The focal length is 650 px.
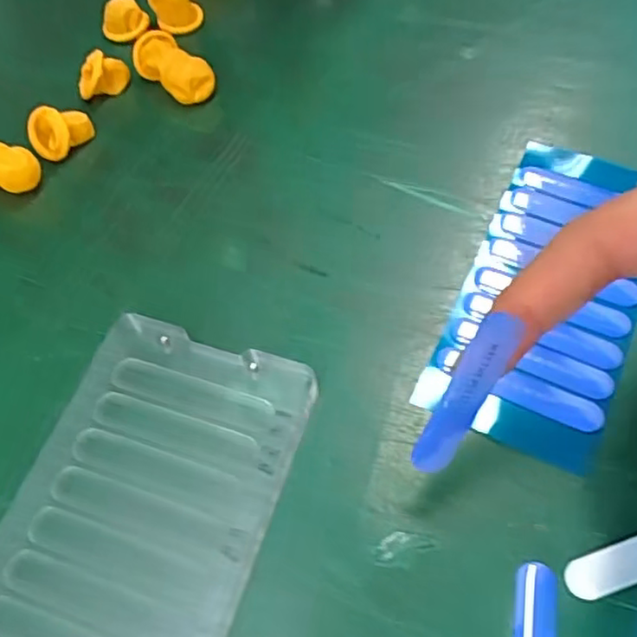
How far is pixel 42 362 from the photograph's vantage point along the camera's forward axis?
0.217 m

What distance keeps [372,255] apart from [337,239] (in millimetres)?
15

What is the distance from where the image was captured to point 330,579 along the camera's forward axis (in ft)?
0.589

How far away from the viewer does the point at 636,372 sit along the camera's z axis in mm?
199

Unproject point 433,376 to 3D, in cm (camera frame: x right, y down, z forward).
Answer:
(3.6, 1.8, 20.5)

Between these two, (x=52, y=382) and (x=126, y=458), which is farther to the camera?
(x=52, y=382)

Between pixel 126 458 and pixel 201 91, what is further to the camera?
pixel 201 91

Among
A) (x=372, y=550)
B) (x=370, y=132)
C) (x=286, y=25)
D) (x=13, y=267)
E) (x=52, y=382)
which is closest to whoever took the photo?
(x=372, y=550)

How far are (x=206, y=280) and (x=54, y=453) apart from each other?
0.075 m

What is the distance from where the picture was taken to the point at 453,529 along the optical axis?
184 mm

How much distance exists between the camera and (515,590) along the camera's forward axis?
0.175 m

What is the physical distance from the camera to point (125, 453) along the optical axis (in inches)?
7.37

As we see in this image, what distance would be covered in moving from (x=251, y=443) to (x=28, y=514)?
0.064 meters

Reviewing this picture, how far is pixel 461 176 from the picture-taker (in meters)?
0.245

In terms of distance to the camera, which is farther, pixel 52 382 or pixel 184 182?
pixel 184 182

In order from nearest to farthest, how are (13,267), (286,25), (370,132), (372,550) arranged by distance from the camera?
(372,550) → (13,267) → (370,132) → (286,25)

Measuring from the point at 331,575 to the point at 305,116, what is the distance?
17.9 centimetres

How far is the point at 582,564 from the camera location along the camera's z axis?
176 mm

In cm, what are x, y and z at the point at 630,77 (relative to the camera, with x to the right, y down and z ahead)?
(13.0, -10.0, 26.8)

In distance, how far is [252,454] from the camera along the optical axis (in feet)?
0.609

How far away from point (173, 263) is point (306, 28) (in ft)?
0.451

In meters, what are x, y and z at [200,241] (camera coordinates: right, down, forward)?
(-0.043, -0.028, 0.236)

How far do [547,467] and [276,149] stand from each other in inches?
6.17
